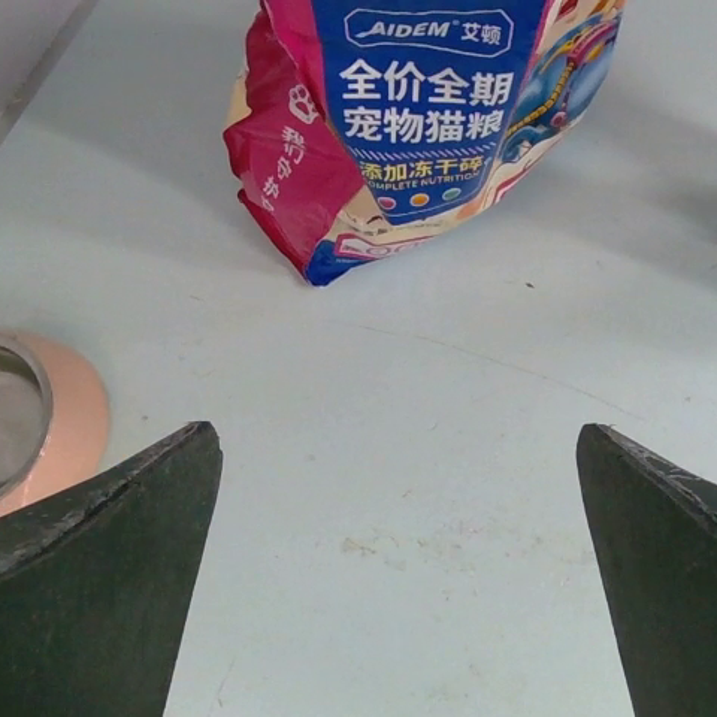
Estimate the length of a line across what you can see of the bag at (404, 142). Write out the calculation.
True size: about 22.7 cm
Endpoints: (226, 142), (553, 142)
Apparent size = 553 - 226 = 327 px
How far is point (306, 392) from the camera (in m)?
0.504
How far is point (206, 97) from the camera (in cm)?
58.6
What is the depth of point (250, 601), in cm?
46.1
